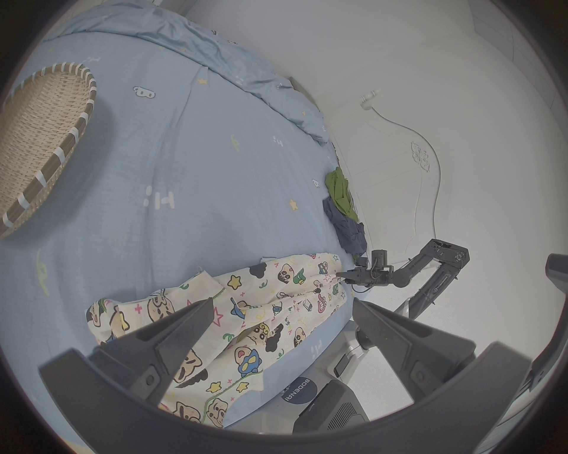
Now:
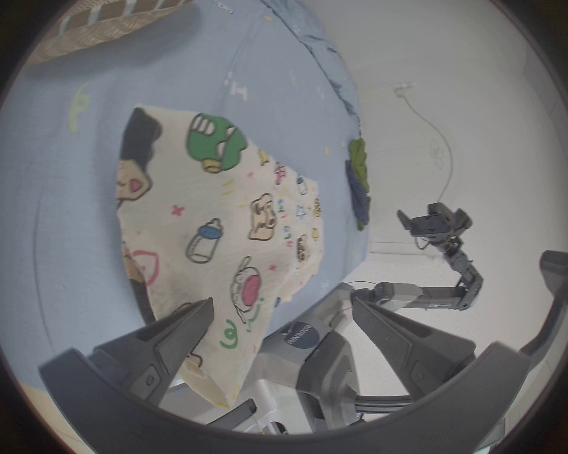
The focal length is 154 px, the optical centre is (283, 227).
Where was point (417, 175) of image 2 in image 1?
[404, 185]
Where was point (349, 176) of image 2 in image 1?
[330, 216]
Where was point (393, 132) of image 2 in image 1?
[369, 148]
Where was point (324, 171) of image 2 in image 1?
[294, 230]
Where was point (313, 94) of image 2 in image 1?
[267, 147]
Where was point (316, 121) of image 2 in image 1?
[275, 178]
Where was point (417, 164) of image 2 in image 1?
[401, 173]
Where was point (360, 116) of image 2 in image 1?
[333, 141]
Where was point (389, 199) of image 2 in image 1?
[382, 218]
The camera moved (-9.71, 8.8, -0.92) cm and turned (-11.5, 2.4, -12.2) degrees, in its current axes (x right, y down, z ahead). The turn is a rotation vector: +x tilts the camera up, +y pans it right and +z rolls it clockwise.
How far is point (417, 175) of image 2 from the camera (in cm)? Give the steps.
Match in image 1: (404, 185)
Lens distortion: too large to triangulate
Depth by eye ≈ 79.5 cm
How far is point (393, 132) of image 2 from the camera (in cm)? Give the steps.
Match in image 1: (369, 148)
Lens distortion: too large to triangulate
Depth by eye ≈ 87.5 cm
